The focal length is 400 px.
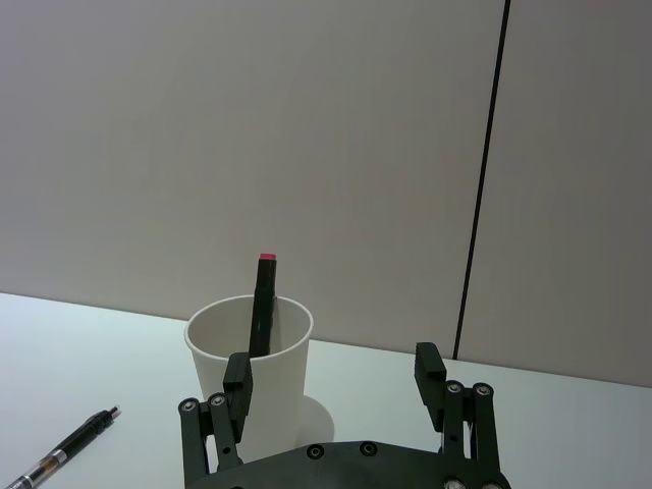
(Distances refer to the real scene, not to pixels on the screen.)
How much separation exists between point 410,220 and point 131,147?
0.305 meters

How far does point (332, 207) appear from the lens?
40.6 centimetres

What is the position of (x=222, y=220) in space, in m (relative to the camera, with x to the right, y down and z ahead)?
(-0.110, -0.027, 0.439)

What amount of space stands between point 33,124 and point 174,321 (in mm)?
274

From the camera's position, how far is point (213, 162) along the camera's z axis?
16.42 inches

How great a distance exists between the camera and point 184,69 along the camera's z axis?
38.9 centimetres

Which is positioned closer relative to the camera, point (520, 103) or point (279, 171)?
point (520, 103)

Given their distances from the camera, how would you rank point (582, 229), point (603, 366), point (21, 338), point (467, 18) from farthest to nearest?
1. point (21, 338)
2. point (603, 366)
3. point (582, 229)
4. point (467, 18)

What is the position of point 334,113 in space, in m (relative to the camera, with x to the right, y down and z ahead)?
(0.010, -0.122, 0.373)

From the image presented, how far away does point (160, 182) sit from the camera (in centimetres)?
43.9

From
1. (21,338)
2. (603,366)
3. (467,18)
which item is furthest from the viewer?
(21,338)

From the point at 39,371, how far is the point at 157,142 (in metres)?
0.264

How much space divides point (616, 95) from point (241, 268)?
1.258 feet

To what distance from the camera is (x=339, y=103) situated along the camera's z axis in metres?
0.368

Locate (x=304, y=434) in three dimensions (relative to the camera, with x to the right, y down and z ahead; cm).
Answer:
(-1.6, 16.0, 33.7)

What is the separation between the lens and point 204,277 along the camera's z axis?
471 millimetres

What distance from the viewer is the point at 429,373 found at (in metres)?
0.148

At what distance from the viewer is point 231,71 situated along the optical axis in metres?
0.380

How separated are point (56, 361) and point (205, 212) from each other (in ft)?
0.724

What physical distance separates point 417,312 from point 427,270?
0.050 meters

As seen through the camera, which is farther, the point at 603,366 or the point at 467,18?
the point at 603,366

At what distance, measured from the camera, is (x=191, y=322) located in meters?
0.281

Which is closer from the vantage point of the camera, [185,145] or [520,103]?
[520,103]
